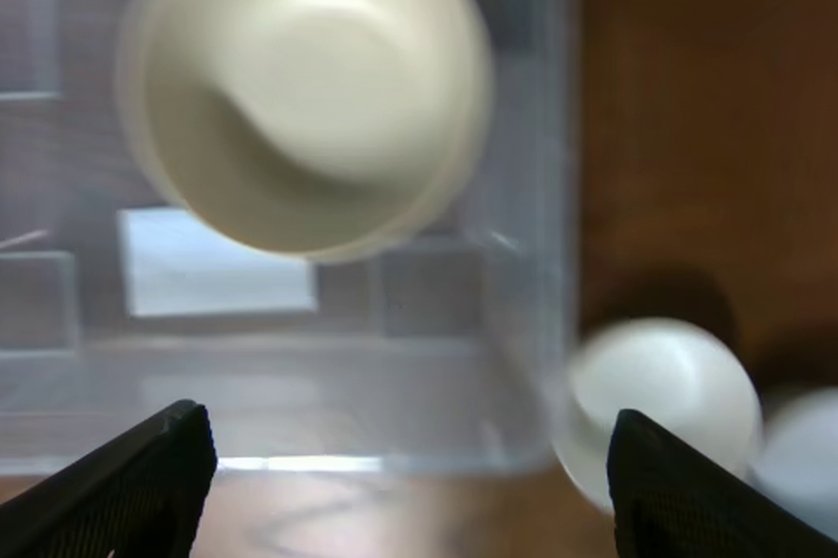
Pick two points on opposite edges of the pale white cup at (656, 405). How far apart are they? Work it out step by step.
True size ~ 12.9 cm
Endpoints: (556, 433), (750, 380)
Size in pixels = sqrt((750 - 556)**2 + (433 - 380)**2) = 201 px
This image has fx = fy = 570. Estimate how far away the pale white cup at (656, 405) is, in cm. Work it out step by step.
Distance from the camera = focal length * true size / size in pixels = 570 * 12.9 / 201 = 36.6 cm
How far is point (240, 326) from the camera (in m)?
0.38
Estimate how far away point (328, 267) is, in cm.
37.0
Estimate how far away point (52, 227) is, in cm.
37.2
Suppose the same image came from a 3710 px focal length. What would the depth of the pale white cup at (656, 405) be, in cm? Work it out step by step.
Distance from the camera = focal length * true size / size in pixels = 3710 * 12.9 / 201 = 238.1 cm
